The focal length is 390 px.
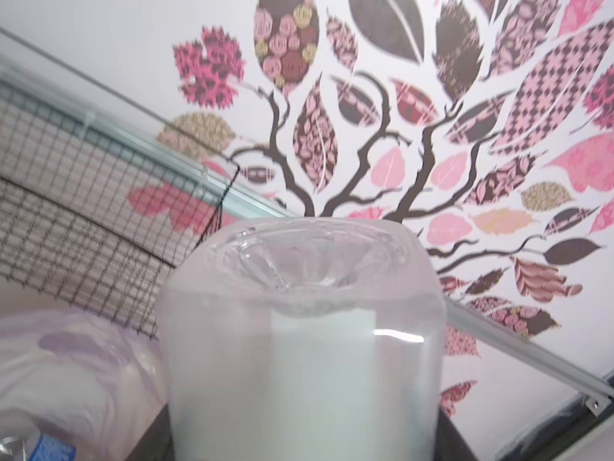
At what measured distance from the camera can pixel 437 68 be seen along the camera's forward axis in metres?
0.460

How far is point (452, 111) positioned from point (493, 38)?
0.287 feet

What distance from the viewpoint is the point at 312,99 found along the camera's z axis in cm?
46.2

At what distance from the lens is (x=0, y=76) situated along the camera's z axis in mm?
381

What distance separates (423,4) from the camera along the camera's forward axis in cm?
41.9

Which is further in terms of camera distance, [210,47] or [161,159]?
[161,159]

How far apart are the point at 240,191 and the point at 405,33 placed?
0.261 meters

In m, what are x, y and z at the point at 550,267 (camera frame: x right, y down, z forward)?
(0.389, 0.053, 0.651)

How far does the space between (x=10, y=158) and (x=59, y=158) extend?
54 millimetres

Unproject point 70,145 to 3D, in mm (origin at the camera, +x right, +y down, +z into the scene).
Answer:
(-277, -94, 445)

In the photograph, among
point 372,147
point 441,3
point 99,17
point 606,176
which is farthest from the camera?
point 606,176

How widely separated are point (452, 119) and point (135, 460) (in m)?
0.505

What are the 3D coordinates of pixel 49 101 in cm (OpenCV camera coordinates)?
(-27.5, -12.9, 39.9)

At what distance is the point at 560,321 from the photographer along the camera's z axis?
723mm

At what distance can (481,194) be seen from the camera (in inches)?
22.21

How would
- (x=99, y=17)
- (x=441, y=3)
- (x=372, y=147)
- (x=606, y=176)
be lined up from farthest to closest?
(x=606, y=176)
(x=372, y=147)
(x=441, y=3)
(x=99, y=17)

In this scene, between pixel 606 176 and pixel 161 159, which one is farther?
pixel 606 176

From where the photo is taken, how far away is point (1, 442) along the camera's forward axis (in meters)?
0.390

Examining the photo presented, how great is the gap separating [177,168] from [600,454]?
2.999 ft

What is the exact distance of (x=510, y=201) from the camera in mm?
576

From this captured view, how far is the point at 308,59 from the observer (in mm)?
437

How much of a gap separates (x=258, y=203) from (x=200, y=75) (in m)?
0.161
